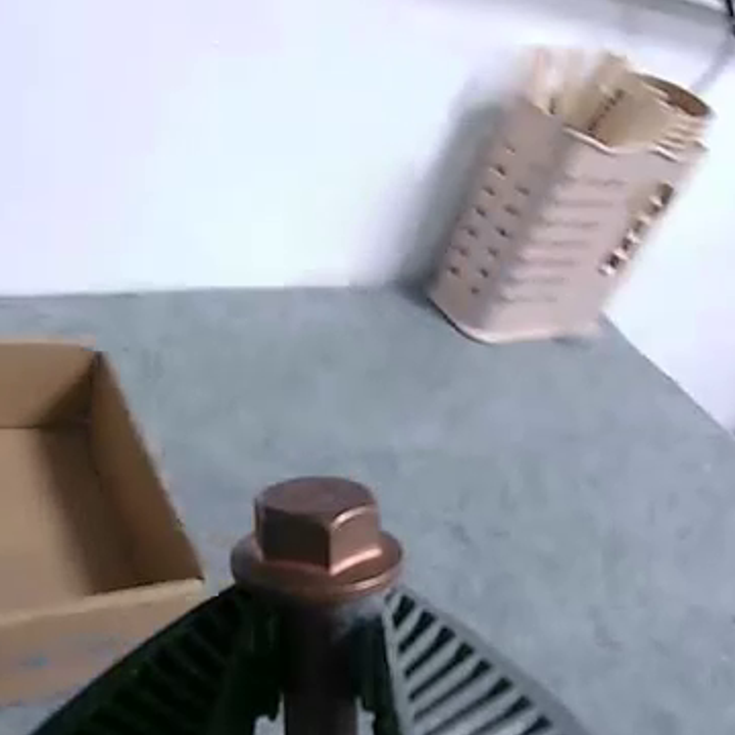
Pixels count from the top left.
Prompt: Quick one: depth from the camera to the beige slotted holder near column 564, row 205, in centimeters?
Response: 64 cm

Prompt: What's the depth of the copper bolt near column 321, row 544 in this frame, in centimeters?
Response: 12 cm

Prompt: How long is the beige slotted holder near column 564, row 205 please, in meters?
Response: 0.22 m

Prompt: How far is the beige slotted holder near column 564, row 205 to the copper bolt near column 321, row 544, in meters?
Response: 0.58 m

